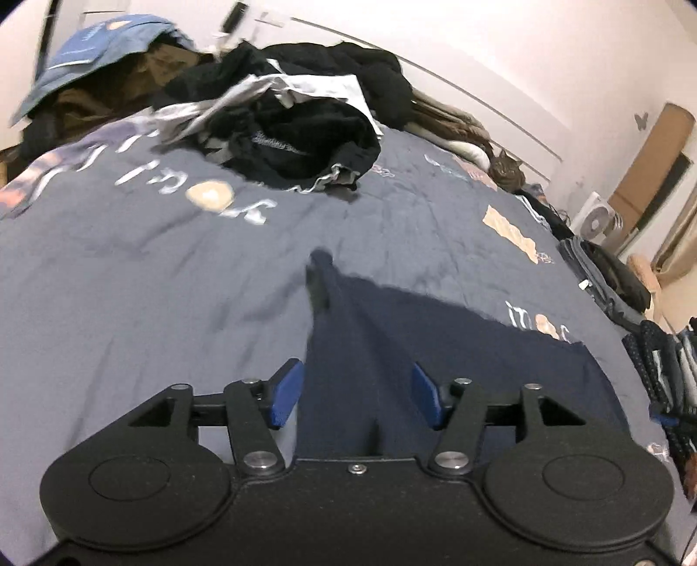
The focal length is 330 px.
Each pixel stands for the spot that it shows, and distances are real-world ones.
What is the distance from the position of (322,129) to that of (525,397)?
0.425 metres

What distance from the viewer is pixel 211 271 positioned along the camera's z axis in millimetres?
264

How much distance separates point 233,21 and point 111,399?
6.010 ft

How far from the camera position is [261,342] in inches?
9.28

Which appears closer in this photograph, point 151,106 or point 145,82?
point 151,106

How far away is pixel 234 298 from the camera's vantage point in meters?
0.254

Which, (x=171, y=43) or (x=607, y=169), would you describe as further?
(x=607, y=169)

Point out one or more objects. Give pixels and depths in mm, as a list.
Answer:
- navy garment [436, 344]: 308 mm
- bed [131, 283]: 214 mm

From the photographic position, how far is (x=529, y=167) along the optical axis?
1.607 metres

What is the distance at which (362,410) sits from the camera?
22.1cm

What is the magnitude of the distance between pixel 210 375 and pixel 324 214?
0.899 ft

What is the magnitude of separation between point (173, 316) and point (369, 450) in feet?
0.559

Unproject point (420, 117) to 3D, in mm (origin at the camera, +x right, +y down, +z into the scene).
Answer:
(256, -696, 1186)

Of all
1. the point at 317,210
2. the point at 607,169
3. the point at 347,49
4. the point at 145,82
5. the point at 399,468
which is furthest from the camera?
the point at 607,169

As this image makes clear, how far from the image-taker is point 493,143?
1.512 meters

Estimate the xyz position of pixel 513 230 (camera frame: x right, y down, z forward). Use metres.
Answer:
(0.438, -0.161, 0.834)

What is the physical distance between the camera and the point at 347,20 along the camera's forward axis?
1.171 m

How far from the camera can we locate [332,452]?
0.191 m
